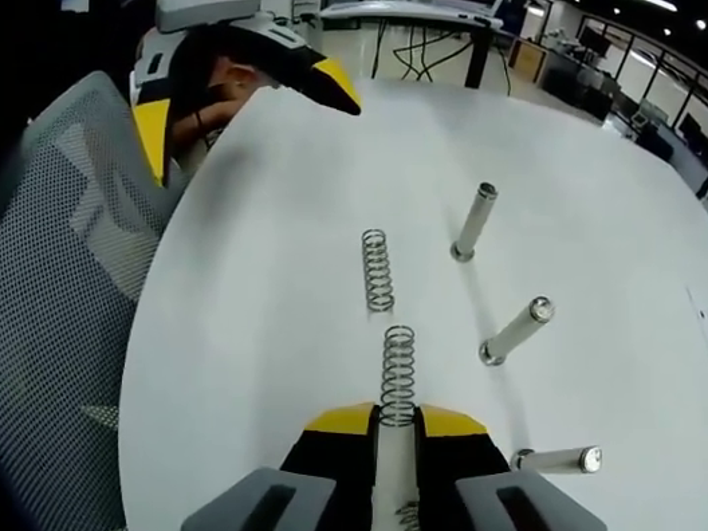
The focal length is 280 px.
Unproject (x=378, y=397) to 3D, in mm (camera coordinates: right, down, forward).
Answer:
(11, 67, 133)

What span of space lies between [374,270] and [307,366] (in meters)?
0.073

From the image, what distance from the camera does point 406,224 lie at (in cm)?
20.4

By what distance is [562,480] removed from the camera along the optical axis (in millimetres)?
92

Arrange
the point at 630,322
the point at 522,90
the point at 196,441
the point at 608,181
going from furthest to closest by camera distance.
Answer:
the point at 522,90 > the point at 608,181 > the point at 630,322 > the point at 196,441

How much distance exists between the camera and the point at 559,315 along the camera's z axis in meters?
0.156

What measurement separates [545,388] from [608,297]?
11.2 cm

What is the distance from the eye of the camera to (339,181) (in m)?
0.235

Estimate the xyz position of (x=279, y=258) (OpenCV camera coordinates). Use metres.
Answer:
(-0.050, -0.005, 0.188)

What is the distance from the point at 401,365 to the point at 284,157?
22.1 centimetres

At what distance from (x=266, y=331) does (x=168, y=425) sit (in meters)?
0.088

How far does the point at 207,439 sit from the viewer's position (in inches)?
4.66

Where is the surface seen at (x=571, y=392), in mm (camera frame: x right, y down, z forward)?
(132, 77, 124)

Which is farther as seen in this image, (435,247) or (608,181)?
(608,181)

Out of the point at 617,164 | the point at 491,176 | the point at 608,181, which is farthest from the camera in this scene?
the point at 617,164

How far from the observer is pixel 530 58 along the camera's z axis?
275.4 cm

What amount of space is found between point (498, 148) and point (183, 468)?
404 mm

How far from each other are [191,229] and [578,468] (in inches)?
11.28

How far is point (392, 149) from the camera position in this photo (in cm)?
26.7

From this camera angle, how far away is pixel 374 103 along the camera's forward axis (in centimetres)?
34.3

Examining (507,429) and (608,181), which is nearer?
(507,429)

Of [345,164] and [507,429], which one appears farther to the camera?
[345,164]

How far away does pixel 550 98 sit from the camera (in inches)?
109.31
